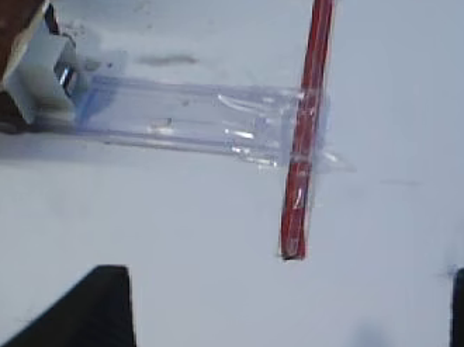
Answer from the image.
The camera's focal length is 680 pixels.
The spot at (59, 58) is 1.6 inches above the table.
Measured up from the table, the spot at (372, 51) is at 0.0 inches.
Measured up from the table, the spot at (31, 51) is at 1.9 inches.
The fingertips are 6.2 inches off the table.
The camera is 10.9 inches above the table.
